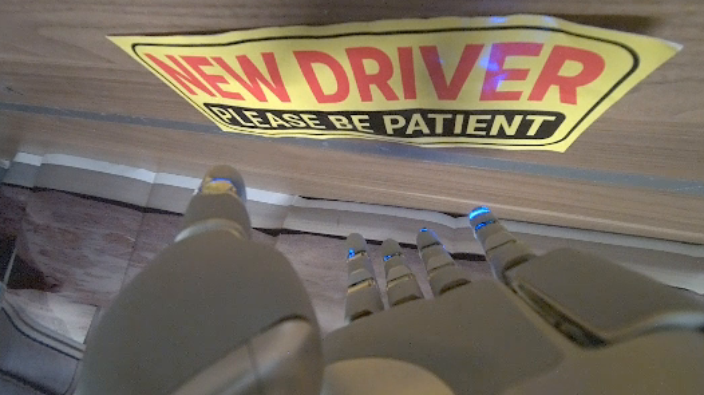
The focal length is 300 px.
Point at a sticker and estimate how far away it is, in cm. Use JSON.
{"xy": [505, 83], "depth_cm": 14.5}
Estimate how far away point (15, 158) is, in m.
0.535
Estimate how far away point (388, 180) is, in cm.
30.5
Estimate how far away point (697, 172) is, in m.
0.186
